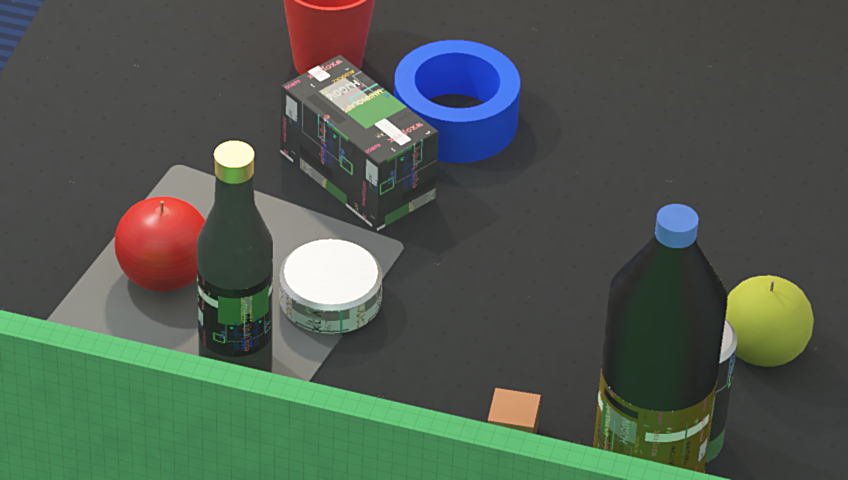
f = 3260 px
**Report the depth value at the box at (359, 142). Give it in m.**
2.76 m.

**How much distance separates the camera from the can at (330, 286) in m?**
The camera is 2.69 m from the can at (330, 286).

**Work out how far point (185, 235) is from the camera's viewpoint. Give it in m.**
Looks like 2.68 m.

